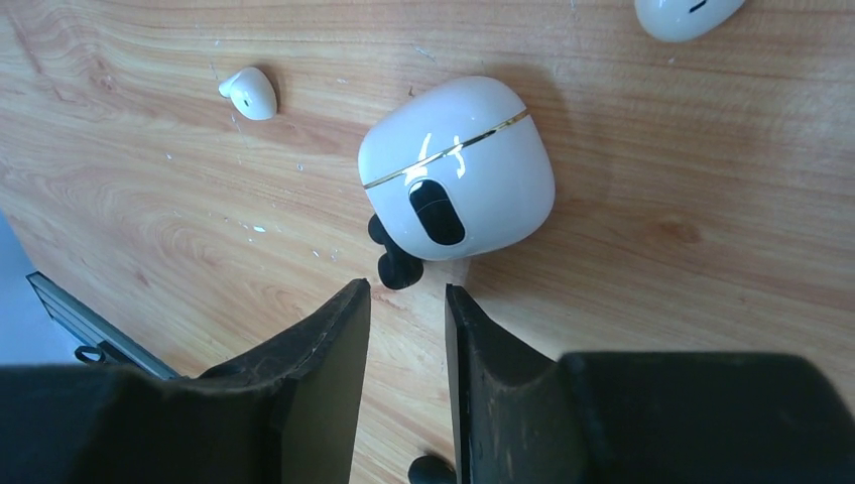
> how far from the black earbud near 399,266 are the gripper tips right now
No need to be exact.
About 1 centimeter.
